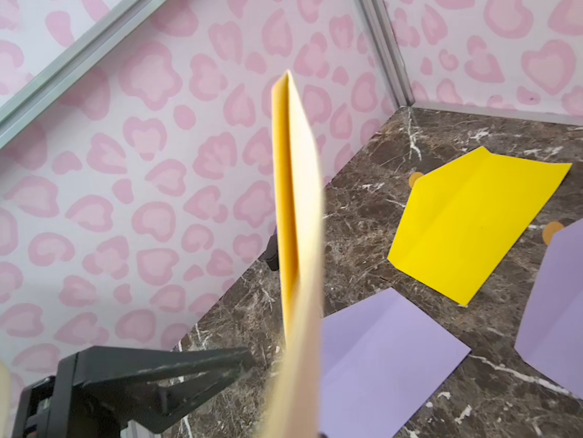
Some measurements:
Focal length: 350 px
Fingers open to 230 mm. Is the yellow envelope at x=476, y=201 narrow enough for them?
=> Yep
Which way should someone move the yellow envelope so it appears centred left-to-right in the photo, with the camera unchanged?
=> left
